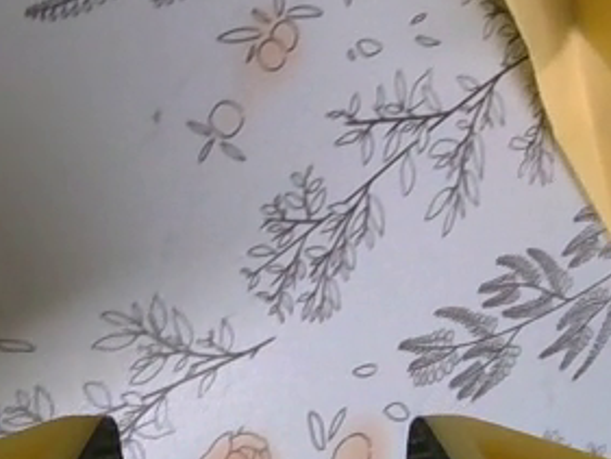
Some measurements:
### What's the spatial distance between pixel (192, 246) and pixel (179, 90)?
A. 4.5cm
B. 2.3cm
B. 2.3cm

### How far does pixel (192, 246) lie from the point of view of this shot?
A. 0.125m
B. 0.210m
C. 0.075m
A. 0.125m

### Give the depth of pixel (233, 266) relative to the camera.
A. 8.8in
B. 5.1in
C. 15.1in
B. 5.1in

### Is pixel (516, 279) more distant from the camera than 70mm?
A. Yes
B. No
A. Yes

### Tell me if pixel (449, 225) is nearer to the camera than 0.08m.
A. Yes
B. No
B. No

